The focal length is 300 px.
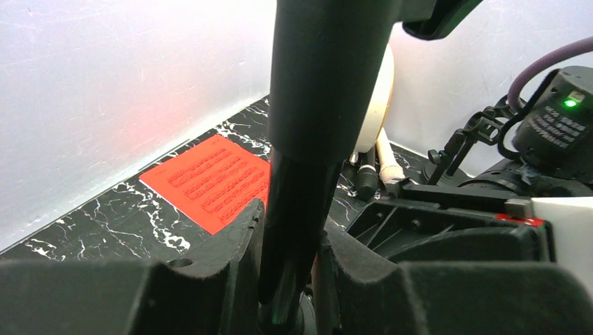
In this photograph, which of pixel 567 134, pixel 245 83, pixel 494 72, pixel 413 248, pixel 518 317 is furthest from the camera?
pixel 245 83

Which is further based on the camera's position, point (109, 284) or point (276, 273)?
point (276, 273)

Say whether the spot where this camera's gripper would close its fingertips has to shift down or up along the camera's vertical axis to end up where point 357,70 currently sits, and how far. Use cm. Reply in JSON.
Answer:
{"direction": "up", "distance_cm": 4.1}

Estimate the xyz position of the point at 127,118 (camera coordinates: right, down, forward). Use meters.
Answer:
(-0.299, -0.096, 0.549)

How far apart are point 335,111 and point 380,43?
0.018 metres

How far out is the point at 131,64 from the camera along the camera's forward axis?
20.30 inches

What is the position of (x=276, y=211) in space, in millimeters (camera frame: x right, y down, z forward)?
(-5, 13, 98)

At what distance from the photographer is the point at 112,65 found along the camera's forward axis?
490mm

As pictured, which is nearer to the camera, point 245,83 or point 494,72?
point 494,72

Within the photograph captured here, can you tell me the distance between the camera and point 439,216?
15.9 cm

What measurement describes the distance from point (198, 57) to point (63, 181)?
0.346 metres

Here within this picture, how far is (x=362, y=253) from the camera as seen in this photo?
0.267 ft

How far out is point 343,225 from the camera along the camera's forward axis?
1.834 feet

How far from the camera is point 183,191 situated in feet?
1.862

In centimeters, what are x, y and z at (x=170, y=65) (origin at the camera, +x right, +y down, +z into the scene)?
(-23.4, -20.4, 58.3)

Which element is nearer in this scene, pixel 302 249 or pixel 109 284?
pixel 109 284

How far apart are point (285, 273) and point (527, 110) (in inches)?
8.44

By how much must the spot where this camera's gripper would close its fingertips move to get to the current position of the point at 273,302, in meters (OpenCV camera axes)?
(-0.005, 0.036, -0.027)

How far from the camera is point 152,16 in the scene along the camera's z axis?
0.515 meters

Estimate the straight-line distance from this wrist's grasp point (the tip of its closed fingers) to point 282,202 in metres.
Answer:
0.056

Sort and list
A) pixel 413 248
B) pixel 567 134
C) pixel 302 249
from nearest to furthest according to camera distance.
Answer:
pixel 302 249 < pixel 413 248 < pixel 567 134

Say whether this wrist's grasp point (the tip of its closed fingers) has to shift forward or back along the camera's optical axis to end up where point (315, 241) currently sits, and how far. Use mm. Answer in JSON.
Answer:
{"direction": "back", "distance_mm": 45}

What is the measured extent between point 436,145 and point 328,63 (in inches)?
31.60

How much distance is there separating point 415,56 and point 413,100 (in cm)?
10.7

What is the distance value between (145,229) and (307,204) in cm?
47.9

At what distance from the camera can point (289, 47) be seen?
6.9 centimetres

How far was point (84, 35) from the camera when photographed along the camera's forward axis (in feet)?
1.435
